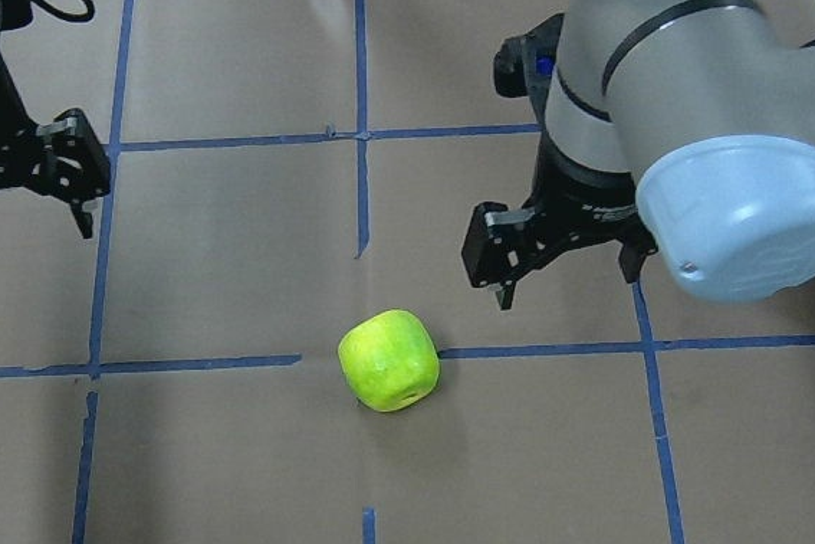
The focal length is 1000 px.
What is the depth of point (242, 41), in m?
1.04
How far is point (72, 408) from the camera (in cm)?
87.6
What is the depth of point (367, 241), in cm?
93.5
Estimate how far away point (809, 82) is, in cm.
40.0
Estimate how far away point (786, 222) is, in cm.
38.2
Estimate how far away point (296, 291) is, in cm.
91.5
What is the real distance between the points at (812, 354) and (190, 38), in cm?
67.8
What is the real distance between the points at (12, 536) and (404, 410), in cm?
34.4
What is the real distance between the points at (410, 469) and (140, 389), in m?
0.25
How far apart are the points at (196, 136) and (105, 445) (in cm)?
32.7
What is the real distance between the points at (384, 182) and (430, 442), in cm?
26.6
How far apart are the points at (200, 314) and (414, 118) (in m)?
0.29
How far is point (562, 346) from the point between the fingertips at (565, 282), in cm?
16.8
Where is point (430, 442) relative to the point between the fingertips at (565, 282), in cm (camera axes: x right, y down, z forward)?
-8.5, 12.3, 13.2
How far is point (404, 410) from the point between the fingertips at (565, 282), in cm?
20.4
